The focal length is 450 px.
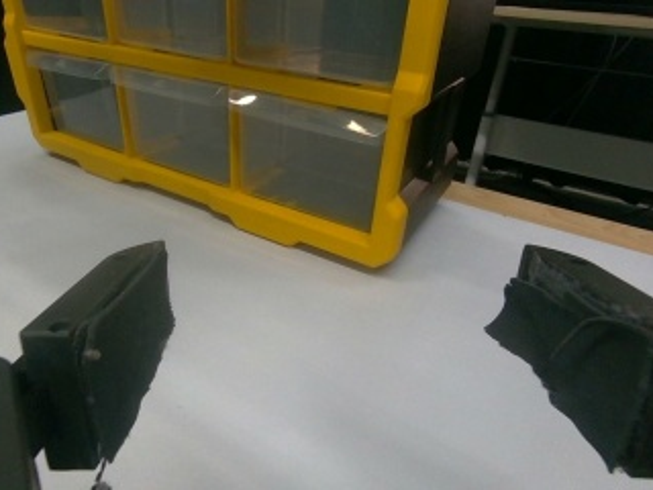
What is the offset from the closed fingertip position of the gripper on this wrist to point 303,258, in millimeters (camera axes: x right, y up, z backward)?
(-18, -3, -207)

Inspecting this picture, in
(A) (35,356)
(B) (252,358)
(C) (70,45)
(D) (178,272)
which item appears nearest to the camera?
(A) (35,356)

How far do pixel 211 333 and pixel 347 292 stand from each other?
0.299 ft

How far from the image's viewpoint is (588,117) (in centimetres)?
152.2

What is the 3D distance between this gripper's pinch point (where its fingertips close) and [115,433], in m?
0.060

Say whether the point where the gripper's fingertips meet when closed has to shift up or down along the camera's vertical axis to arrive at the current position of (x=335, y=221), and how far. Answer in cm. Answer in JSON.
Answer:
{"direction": "up", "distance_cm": 2.3}

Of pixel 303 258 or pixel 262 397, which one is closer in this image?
pixel 262 397

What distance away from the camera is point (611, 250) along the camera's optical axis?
0.362m

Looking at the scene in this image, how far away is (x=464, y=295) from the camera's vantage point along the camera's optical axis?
0.298 meters

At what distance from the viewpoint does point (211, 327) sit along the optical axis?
251 mm

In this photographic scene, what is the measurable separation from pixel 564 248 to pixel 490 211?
0.234 feet

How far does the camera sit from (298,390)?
21.9 cm

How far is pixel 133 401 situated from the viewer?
0.083 meters

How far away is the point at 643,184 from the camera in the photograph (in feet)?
4.996

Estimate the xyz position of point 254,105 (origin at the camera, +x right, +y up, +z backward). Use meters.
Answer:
(-0.048, 0.093, -0.291)

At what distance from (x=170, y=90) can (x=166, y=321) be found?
0.270m

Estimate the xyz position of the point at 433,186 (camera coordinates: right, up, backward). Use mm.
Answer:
(81, 45, -346)

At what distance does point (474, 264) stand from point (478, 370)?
4.22 inches

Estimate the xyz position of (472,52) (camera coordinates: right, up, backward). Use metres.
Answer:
(0.102, 0.136, -0.320)

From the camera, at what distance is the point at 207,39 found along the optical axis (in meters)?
0.300

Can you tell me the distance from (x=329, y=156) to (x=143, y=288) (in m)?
0.224

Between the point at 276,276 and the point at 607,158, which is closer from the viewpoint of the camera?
the point at 276,276

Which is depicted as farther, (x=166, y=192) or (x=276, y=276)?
(x=166, y=192)

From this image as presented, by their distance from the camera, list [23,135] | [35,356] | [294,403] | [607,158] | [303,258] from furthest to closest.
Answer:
[607,158]
[23,135]
[303,258]
[294,403]
[35,356]

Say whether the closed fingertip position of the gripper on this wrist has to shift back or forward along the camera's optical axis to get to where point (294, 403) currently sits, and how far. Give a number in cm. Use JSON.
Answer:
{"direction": "forward", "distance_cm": 9.9}

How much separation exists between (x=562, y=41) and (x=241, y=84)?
152.6 cm

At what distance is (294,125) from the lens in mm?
282
